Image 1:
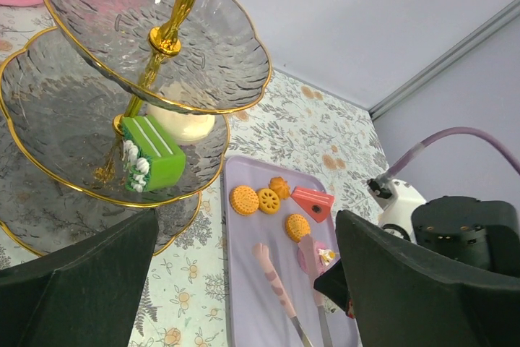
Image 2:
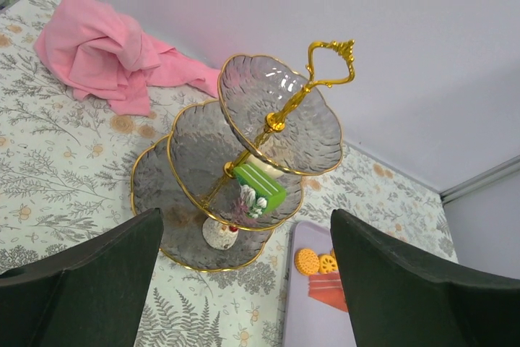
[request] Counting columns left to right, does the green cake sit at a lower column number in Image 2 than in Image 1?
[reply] no
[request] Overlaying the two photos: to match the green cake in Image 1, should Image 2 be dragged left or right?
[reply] left
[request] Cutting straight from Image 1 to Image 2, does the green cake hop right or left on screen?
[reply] right
